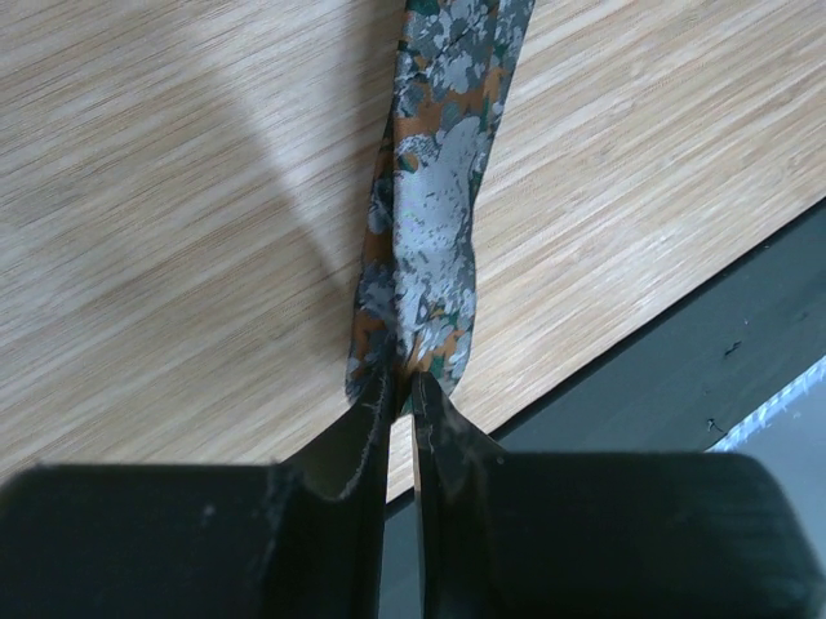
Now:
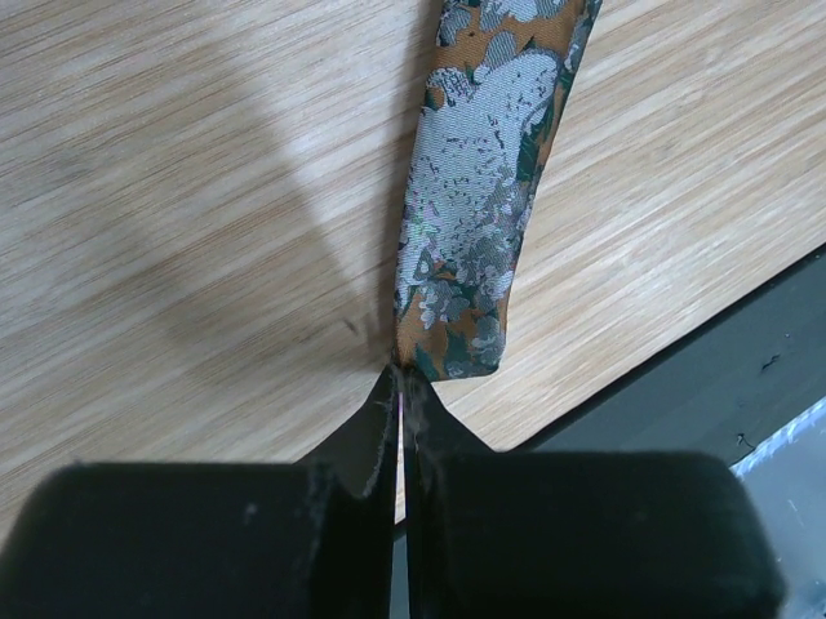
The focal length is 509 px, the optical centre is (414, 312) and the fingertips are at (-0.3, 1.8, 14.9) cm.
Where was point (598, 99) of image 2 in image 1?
[533, 113]
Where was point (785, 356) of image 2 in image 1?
[746, 343]
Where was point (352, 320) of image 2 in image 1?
[321, 318]
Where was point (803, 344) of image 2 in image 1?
[763, 331]
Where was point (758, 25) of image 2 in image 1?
[677, 40]
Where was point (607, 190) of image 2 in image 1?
[550, 192]
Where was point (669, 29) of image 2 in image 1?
[592, 48]
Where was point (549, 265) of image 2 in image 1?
[502, 262]
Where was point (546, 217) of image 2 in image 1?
[495, 219]
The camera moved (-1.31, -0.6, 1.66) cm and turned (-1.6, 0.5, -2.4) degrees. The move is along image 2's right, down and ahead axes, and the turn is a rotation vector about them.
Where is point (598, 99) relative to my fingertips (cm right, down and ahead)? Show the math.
In image 1: (533, 113)
Lens distortion: small
With the camera's turn undone = (533, 113) rotated by (1.6, -0.5, 2.4) degrees = (538, 102)
Disparity in x = 538 − 598 = -60 px
Pixels from centre = 538 − 414 = 124 px
Depth = (focal length × move right − pixels from centre × move ahead) / disparity = (509 × (-1.31) − 124 × 1.66) / (-60) = (-666.79 − 205.84) / (-60) = -872.63 / (-60) = 14.5 cm
Right of the camera = (x − centre x) × depth / focal length = (598 − 414) × 14.5 / 509 = 5.2 cm
Down from the camera = (y − centre y) × depth / focal length = (99 − 312) × 14.5 / 509 = -6.1 cm
Offset = (right, down, depth) − fingertips = (5.2, -6.1, 14.5) − (-0.3, 1.8, 14.9) = (5.5, -7.9, -0.4) cm
Is that point where the fingertips would close? no
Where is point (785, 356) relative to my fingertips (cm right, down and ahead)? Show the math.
In image 1: (746, 343)
Lens distortion: small
With the camera's turn undone = (746, 343) rotated by (1.6, -0.5, 2.4) degrees = (738, 342)
Disparity in x = 738 − 785 = -47 px
Pixels from centre = 738 − 414 = 324 px
Depth = (focal length × move right − pixels from centre × move ahead) / disparity = (509 × (-1.31) − 324 × 1.66) / (-47) = (-666.79 − 537.84) / (-47) = -1204.63 / (-47) = 25.6 cm
Right of the camera ≈ 19.0 cm
Down from the camera ≈ 2.3 cm
Offset = (right, down, depth) − fingertips = (19.0, 2.3, 25.6) − (-0.3, 1.8, 14.9) = (19.3, 0.5, 10.7) cm
Is that point where the fingertips would close? no
